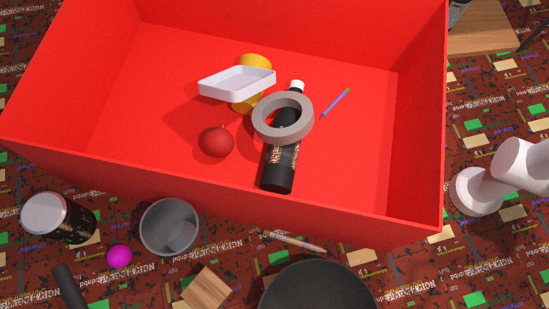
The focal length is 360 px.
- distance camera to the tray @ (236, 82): 26.1 in
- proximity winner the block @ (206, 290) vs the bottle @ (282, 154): the block
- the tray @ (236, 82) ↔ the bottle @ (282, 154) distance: 6.2 in
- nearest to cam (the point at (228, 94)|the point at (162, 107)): the point at (228, 94)
